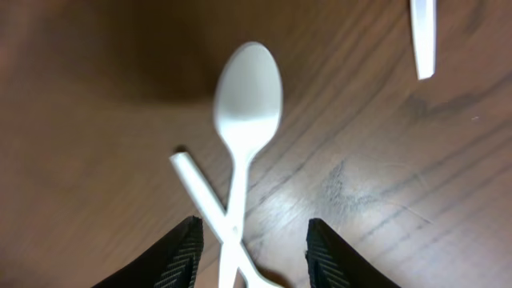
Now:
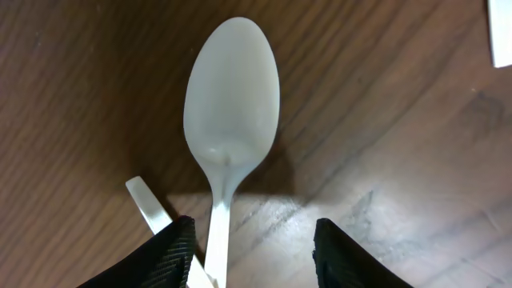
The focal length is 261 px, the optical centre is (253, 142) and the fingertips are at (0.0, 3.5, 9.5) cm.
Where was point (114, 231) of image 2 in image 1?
[161, 192]
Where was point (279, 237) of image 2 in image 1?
[279, 195]
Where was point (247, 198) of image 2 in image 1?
[257, 166]
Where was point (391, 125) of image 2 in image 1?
[355, 116]
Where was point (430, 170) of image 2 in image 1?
[381, 146]
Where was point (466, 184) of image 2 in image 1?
[405, 156]
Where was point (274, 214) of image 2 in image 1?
[275, 178]
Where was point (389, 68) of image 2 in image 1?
[353, 79]
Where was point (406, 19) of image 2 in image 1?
[363, 48]
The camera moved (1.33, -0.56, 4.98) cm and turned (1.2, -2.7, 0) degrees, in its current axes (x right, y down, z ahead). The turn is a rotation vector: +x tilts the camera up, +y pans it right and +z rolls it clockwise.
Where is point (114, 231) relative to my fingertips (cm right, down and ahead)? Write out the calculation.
Same point in image 1: (161, 192)
Lens distortion: small
Without the rotation = (161, 192) rotated by (-1.2, 2.7, 0) degrees = (174, 197)
Parallax in x = 174 - 114 = 60 px
Pixels from centre = 174 - 253 = -79 px
Depth = (focal length × move right - pixels from centre × move ahead) / parallax = (261 × 1.33 - (-79) × 4.98) / 60 = (347.13 - (-393.42)) / 60 = 740.55 / 60 = 12.3 cm
Right of the camera = (x - centre x) × depth / focal length = (114 - 253) × 12.3 / 261 = -6.6 cm
Down from the camera = (y - centre y) × depth / focal length = (231 - 142) × 12.3 / 261 = 4.2 cm
From the fingertips = (right, down, depth) - fingertips = (-6.6, 4.2, 12.3) - (0.0, 3.5, 9.5) = (-6.6, 0.7, 2.8) cm
Would closing now pinch that exact spot? no
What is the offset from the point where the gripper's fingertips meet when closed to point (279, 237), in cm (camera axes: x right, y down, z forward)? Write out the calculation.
Same point in image 1: (279, 195)
Lens distortion: small
Without the rotation = (279, 195) rotated by (-1.2, 2.7, 0) degrees = (292, 201)
Parallax in y = 201 - 237 = -36 px
Pixels from centre = 201 - 142 = 59 px
Depth = (focal length × move down - pixels from centre × move ahead) / parallax = (261 × (-0.56) - 59 × 4.98) / (-36) = (-146.16 - 293.82) / (-36) = -439.98 / (-36) = 12.2 cm
Right of the camera = (x - centre x) × depth / focal length = (279 - 253) × 12.2 / 261 = 1.2 cm
Down from the camera = (y - centre y) × depth / focal length = (237 - 142) × 12.2 / 261 = 4.4 cm
From the fingertips = (right, down, depth) - fingertips = (1.2, 4.4, 12.2) - (0.0, 3.5, 9.5) = (1.2, 0.9, 2.7) cm
Would closing now pinch that exact spot? no
